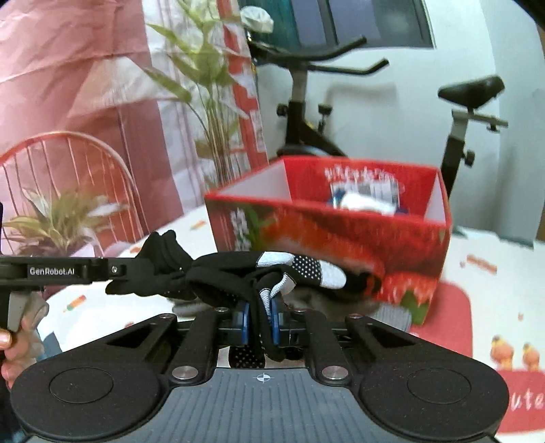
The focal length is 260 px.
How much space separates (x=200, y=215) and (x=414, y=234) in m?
0.52

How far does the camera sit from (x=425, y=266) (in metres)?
0.20

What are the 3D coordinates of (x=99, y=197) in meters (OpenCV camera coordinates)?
(-0.336, -0.082, 0.443)

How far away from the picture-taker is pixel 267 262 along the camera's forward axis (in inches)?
6.61

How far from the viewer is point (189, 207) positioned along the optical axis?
2.150 ft

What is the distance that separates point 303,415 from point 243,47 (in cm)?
91.4

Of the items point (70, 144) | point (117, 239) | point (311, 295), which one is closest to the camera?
point (311, 295)

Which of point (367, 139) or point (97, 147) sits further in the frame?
point (367, 139)

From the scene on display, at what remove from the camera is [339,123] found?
40.94 inches

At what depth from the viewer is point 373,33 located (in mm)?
814

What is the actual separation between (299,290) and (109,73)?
56.0 centimetres

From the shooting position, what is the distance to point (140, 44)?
0.41 m

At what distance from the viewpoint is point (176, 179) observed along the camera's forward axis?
23.81 inches

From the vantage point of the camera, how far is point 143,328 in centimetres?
8.4

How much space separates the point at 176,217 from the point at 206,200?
0.32 metres

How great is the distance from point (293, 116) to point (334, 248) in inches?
29.95

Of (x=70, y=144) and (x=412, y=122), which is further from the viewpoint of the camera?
(x=412, y=122)

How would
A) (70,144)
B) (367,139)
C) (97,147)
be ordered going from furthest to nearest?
1. (367,139)
2. (97,147)
3. (70,144)

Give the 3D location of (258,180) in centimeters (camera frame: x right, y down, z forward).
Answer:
(-0.6, -9.7, 43.0)

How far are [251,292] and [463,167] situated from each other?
110.5 centimetres

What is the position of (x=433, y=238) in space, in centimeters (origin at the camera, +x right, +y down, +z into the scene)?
(15.0, 0.1, 18.6)

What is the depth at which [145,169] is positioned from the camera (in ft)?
1.73
